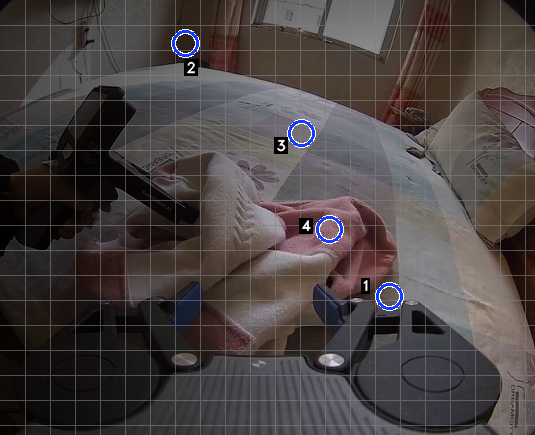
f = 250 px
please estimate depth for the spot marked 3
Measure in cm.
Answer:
70.1
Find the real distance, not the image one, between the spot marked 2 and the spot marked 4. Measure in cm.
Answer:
291.9
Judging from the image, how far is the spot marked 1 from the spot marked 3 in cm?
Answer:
54.6
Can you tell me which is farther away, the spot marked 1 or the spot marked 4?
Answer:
spot marked 1
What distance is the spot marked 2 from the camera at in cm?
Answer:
209.6
